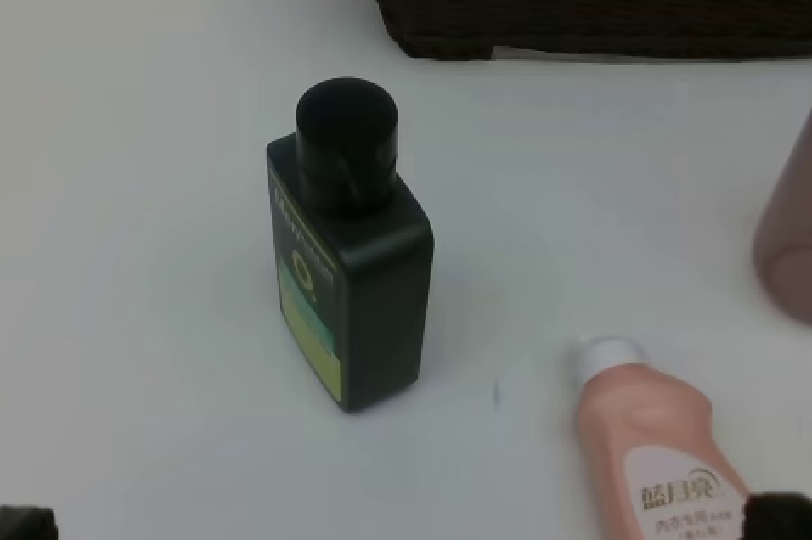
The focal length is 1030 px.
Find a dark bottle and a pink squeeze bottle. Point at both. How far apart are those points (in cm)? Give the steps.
Dark bottle: at (354, 243), depth ≈ 34.1 cm
Pink squeeze bottle: at (671, 496), depth ≈ 36.8 cm
Gap in the image plane ≈ 14.3 cm
Depth gap = 36.8 - 34.1 = 2.7 cm
Distance = sqrt(gap in the image plane^2 + depth gap^2) = sqrt(14.3^2 + 2.7^2) = 14.6 cm
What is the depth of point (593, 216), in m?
0.488
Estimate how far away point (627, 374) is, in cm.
40.0
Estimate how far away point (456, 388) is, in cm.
43.2
